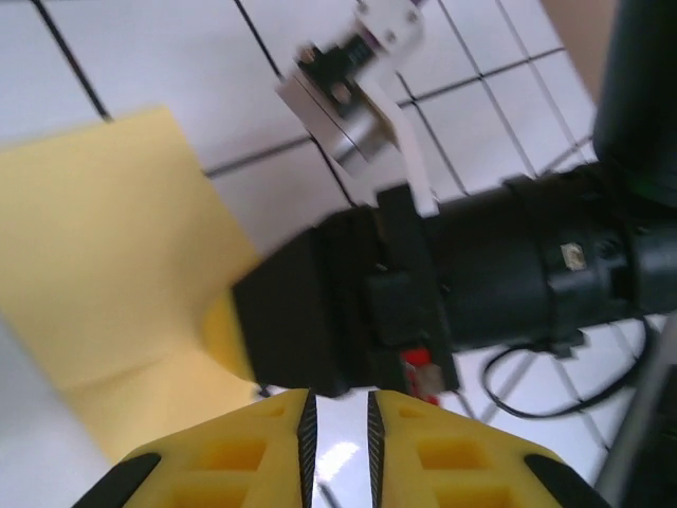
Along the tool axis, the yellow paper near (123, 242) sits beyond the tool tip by nine centimetres.
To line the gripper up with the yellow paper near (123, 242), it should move nine centimetres left and zero centimetres up.
